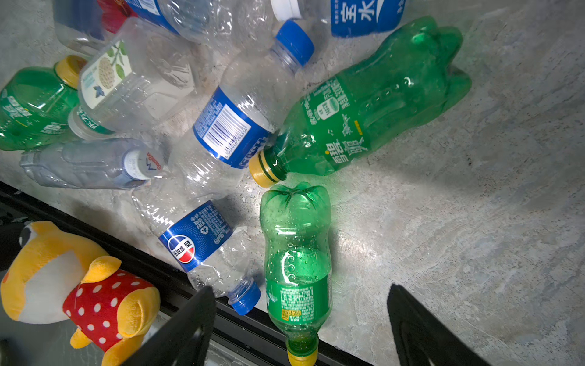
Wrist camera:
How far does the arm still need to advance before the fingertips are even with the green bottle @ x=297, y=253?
Something like 60 millimetres.
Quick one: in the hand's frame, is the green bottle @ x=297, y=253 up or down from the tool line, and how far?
Shift 35 millimetres down.
